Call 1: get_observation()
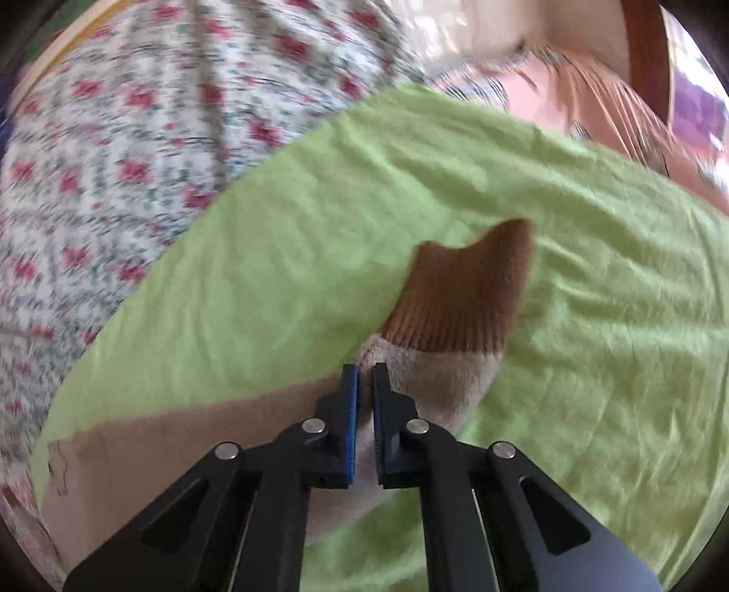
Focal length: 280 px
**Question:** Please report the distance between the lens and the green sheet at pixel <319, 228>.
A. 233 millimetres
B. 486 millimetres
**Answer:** A

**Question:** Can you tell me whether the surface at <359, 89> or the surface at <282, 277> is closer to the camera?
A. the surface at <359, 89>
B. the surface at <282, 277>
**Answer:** B

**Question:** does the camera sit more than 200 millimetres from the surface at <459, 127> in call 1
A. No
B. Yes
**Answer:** B

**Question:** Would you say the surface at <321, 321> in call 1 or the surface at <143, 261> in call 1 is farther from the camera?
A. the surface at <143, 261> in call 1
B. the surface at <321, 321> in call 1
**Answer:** A

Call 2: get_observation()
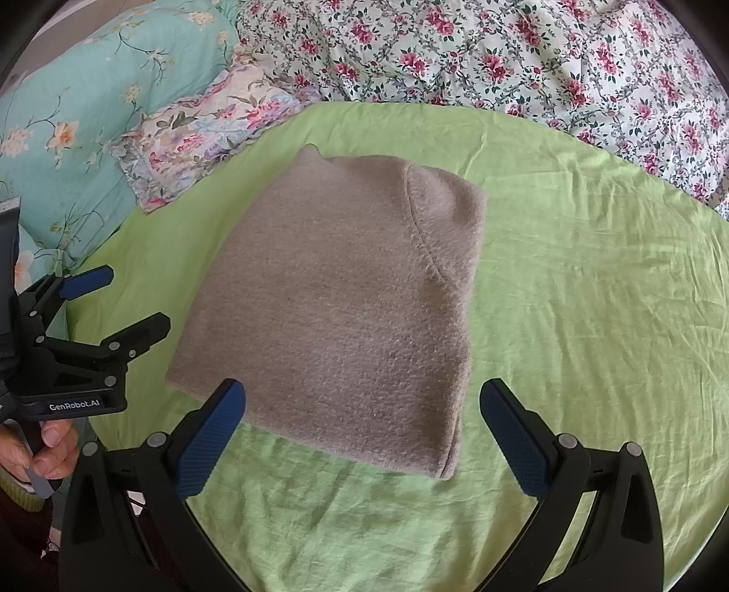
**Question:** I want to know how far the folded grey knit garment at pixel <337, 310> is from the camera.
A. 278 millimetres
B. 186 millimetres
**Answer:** B

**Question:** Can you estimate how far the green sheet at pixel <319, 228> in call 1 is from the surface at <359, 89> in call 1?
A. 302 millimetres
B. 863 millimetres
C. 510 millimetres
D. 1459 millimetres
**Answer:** A

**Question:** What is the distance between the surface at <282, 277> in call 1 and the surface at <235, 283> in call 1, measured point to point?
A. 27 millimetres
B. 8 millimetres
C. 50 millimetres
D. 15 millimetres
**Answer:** C

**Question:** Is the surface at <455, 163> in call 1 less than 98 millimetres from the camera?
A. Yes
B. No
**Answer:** B

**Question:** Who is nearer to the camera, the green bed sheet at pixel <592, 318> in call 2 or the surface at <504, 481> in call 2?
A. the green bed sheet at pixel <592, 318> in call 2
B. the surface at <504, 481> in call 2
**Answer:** B

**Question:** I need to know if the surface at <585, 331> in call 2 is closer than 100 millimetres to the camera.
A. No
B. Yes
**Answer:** A

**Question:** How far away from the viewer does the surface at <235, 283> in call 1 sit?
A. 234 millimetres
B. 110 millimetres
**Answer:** A

